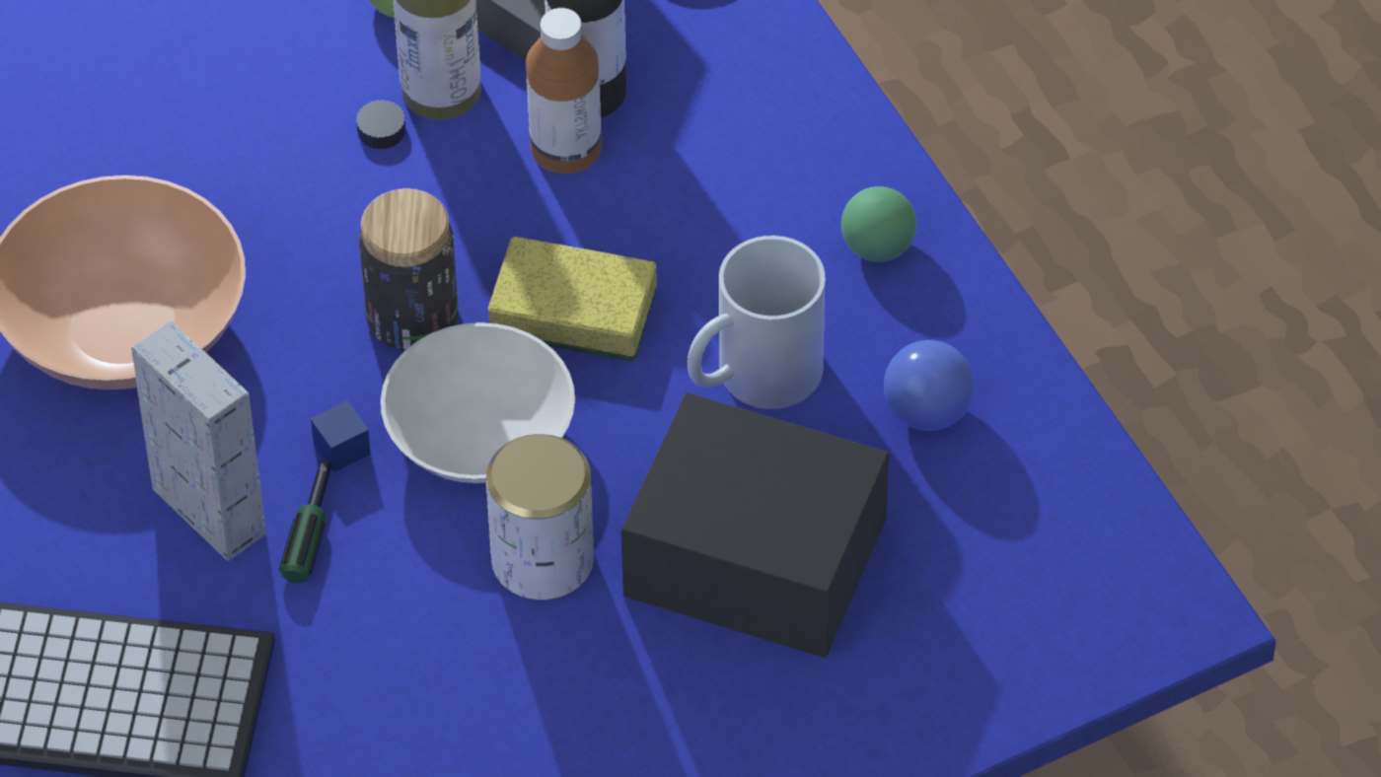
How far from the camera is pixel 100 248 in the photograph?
3966 millimetres

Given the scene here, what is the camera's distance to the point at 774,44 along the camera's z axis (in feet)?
13.455

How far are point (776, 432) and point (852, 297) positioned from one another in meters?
0.215

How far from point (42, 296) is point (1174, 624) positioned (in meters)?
0.883

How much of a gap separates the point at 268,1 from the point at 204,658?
2.075 ft

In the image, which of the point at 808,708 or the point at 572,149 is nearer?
the point at 808,708

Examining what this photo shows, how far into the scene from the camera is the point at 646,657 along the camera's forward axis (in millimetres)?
3758

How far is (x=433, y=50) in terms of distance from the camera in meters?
3.993

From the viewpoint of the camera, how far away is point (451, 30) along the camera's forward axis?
3978 mm

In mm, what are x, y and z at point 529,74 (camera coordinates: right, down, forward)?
(-121, -236, 3956)

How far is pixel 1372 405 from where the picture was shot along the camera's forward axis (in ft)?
16.302

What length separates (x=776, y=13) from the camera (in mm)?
4121

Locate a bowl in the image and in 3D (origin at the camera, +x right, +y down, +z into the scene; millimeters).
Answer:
(473, 396), at (-160, 6, 3893)

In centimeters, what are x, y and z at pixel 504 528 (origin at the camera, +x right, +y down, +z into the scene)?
(-13.2, 9.9, 372.7)

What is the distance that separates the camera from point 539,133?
13.119ft

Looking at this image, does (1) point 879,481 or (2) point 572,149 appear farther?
(2) point 572,149

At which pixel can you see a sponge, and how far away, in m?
[575,297], 3.912 m

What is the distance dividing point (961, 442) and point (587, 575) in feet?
0.984

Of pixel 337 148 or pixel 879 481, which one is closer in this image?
pixel 879 481
